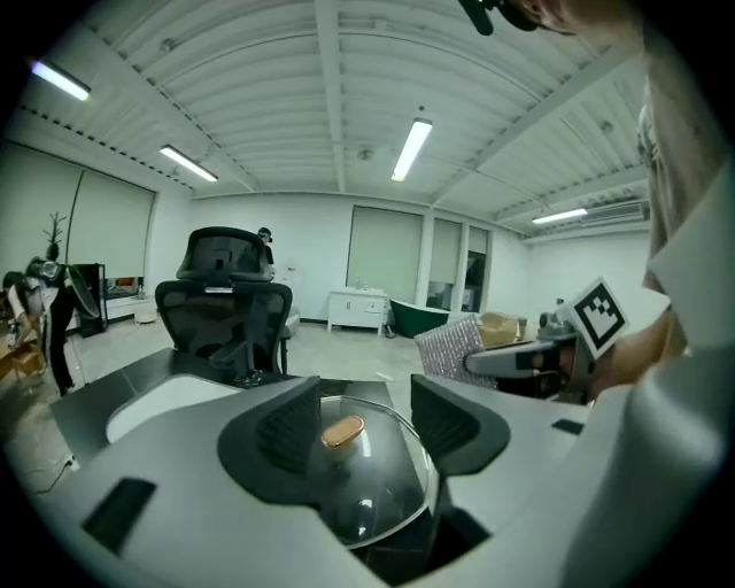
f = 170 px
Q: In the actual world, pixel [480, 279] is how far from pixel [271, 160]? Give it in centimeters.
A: 512.8 cm
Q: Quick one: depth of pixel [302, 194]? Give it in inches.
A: 130.3 in
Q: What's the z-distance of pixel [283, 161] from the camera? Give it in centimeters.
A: 238.2 cm
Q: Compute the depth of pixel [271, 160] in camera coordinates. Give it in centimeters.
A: 231.4 cm
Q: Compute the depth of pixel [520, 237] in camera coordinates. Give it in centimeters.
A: 370.9 cm
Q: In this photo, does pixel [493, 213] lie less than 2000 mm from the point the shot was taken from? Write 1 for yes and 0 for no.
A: 0
